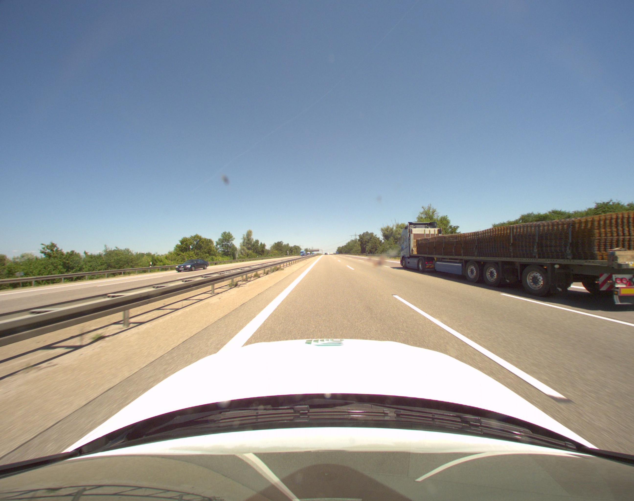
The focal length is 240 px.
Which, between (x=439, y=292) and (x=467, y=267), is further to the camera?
(x=467, y=267)

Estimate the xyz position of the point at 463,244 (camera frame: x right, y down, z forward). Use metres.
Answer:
(7.20, -0.25, 12.06)

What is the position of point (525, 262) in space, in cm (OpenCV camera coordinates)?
(717, 46, 836)

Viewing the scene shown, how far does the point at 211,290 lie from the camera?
9.23 m

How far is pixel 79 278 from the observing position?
23.1m

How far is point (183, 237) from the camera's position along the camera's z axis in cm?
5003

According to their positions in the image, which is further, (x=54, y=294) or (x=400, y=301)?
(x=54, y=294)

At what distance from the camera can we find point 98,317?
4.16 meters

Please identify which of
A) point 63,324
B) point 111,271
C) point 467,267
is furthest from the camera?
point 111,271

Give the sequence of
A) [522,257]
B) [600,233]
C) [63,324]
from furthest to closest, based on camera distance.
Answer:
[522,257]
[600,233]
[63,324]

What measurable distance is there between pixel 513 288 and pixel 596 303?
2281 mm

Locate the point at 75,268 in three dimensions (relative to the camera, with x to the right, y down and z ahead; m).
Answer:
(-23.63, 1.82, 22.81)

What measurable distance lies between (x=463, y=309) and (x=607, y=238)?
3862 millimetres

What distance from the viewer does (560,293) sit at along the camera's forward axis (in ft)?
23.0

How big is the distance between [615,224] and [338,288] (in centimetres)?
782

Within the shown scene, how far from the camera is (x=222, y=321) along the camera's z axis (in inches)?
205

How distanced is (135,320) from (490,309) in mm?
8683

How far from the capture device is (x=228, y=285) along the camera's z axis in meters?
11.5

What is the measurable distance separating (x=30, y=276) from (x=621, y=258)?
34075 millimetres

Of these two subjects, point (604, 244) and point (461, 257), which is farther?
point (461, 257)

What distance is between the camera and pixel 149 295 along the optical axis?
5.48m

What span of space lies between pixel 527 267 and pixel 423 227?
10166 millimetres

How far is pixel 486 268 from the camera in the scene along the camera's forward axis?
10237 millimetres
